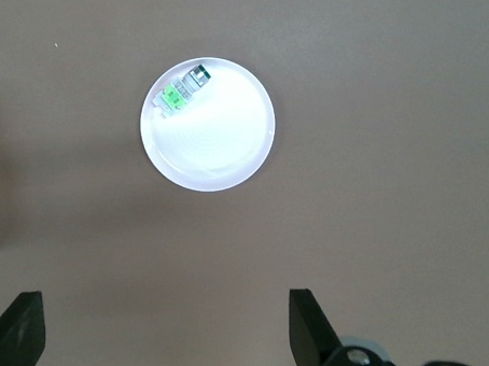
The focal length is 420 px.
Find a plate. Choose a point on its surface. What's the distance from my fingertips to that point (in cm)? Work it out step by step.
Where the fingertips would meet: at (166, 298), depth ≈ 16.4 cm
Plate: at (207, 148), depth ≈ 58.8 cm
Forward = object depth − fingertip depth = 58.8 − 16.4 = 42.4 cm
Right of the fingertips ≈ 2.9 cm
Down from the fingertips ≈ -5.8 cm
Straight-line distance = √(forward² + right² + down²) = √(42.4² + 2.9² + (-5.8)²) = 42.9 cm
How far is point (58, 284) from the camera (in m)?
0.632
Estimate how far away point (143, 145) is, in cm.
59.6
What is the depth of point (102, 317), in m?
0.637
